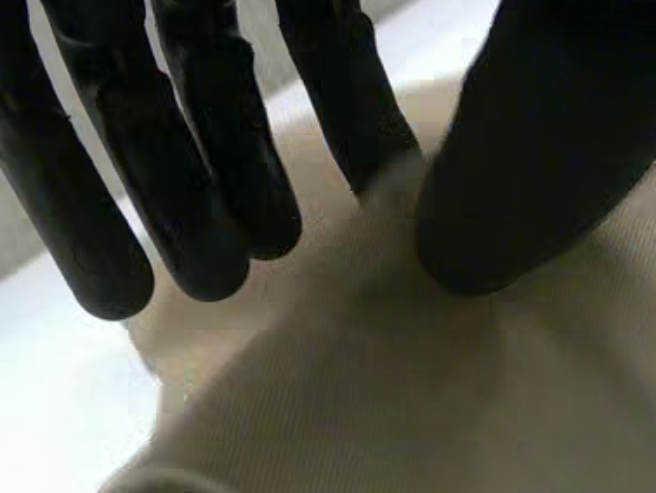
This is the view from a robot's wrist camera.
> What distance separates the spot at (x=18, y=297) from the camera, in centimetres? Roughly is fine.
approximately 56cm
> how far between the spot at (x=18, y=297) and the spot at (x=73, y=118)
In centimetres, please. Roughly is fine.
approximately 18cm
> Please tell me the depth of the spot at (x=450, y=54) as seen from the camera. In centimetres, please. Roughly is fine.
approximately 54cm
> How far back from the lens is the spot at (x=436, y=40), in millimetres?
approximately 579mm
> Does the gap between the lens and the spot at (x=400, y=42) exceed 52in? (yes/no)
no
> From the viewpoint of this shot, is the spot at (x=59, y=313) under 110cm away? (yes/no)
yes
